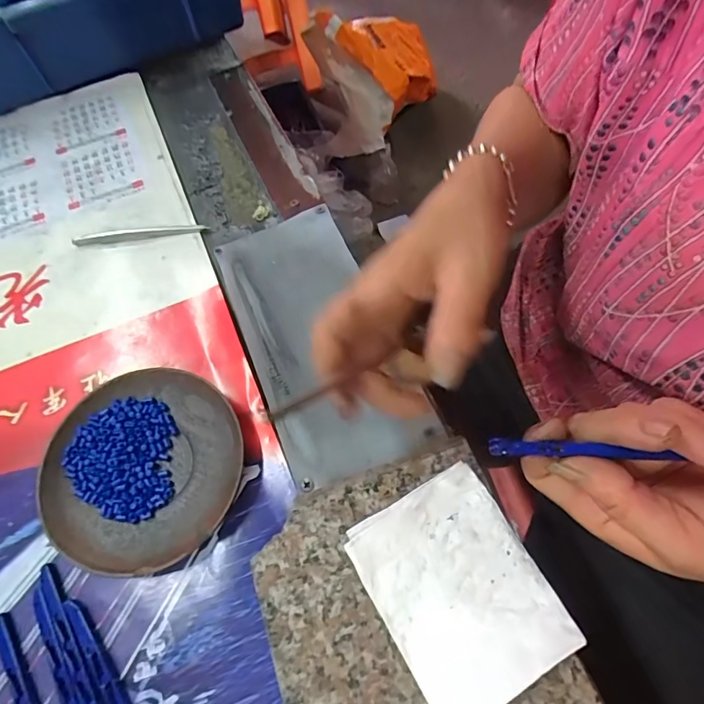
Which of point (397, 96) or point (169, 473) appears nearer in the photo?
point (169, 473)

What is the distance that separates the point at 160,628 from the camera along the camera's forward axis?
0.240 m

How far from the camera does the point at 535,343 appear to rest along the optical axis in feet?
1.251

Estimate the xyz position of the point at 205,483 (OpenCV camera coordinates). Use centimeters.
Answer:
(-8.5, 7.7, 26.5)

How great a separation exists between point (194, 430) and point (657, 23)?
0.321 m

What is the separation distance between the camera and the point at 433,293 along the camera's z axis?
8.64 inches

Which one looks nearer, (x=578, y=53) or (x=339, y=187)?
(x=578, y=53)

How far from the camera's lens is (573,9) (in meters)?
0.267

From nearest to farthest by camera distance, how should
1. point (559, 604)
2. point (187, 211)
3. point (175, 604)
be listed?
point (559, 604) → point (175, 604) → point (187, 211)

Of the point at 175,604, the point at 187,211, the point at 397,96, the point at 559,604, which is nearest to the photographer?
the point at 559,604

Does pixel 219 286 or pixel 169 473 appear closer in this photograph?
pixel 169 473

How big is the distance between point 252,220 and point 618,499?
303 mm

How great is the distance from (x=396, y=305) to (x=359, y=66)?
4.028 feet

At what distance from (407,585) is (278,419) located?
0.119 m

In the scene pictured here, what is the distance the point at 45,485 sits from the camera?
26.1 cm

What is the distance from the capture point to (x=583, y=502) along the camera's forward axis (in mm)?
220

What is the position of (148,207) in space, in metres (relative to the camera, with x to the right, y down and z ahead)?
(-0.164, -0.116, 0.366)

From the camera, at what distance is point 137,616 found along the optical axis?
24.4 centimetres

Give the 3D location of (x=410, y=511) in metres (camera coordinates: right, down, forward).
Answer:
(0.030, 0.081, 0.232)

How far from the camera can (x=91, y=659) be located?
23.2cm

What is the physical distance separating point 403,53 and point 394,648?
4.116 feet

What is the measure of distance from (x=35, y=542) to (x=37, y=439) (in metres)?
0.062

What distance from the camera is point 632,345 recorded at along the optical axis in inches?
10.97
